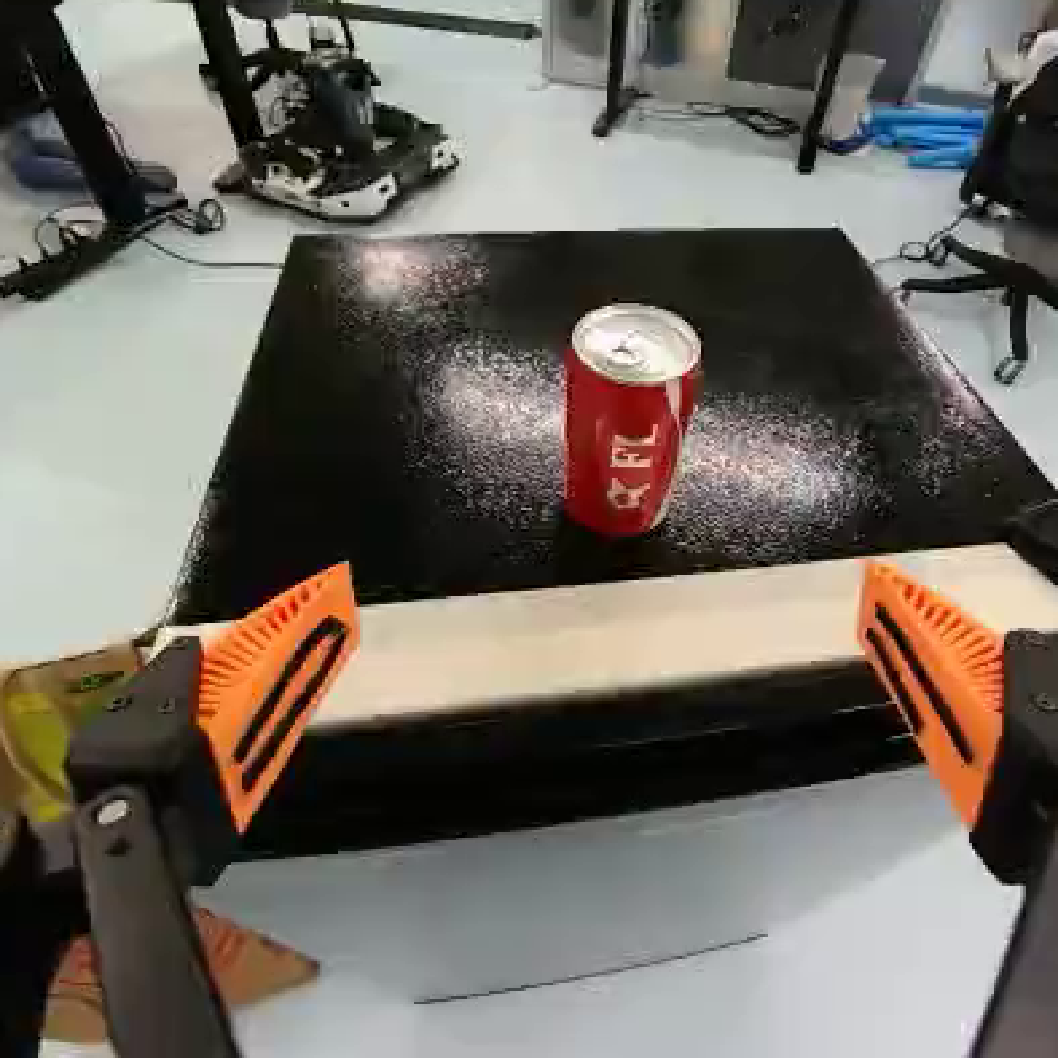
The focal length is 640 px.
Q: Am I right that the red can is wider than 13 cm?
A: No
Q: How long is the red can in cm? A rough figure will do. Answer in a sentence.
A: I'd guess 12 cm.
Q: For the log: distance between the red can and the fridge in cm? A rough figure will do. Answer in a sentence.
A: The distance is about 22 cm.
